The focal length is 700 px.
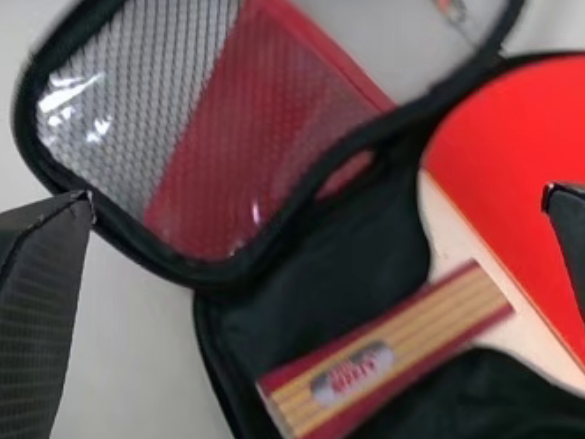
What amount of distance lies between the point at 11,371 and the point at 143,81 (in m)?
0.22

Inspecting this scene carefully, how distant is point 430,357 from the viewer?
275 millimetres

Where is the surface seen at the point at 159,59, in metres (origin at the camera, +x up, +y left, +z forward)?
(0.065, 0.054, 0.276)

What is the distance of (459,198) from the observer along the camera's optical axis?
30.6cm

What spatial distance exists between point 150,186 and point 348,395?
4.33 inches

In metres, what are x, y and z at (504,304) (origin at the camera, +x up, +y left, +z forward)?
(-0.033, -0.084, 0.288)

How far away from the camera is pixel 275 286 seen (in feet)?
0.94

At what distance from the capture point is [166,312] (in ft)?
0.92

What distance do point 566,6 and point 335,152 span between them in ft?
0.56

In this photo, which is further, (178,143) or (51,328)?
(178,143)

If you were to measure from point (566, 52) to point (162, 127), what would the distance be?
0.20m

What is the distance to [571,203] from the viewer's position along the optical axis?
104 millimetres

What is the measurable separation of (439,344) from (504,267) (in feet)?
0.15

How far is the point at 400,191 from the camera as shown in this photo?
306mm

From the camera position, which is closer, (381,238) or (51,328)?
(51,328)

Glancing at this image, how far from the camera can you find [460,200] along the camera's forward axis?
1.002 feet

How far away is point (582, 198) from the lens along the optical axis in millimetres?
101

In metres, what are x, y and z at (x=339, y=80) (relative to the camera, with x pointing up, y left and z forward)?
(0.063, -0.021, 0.310)

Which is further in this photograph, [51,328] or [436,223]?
[436,223]

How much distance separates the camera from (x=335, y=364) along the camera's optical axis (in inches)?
10.68

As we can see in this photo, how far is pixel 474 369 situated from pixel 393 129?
0.10 meters
